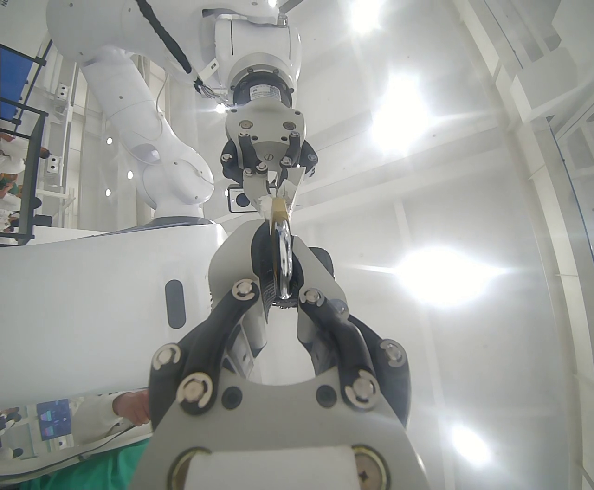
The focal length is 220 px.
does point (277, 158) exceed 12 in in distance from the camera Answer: no
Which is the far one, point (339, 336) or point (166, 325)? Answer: point (166, 325)
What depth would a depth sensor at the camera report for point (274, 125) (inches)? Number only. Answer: 7.9
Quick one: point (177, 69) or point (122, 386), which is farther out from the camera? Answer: point (122, 386)
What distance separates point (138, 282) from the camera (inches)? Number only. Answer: 12.5
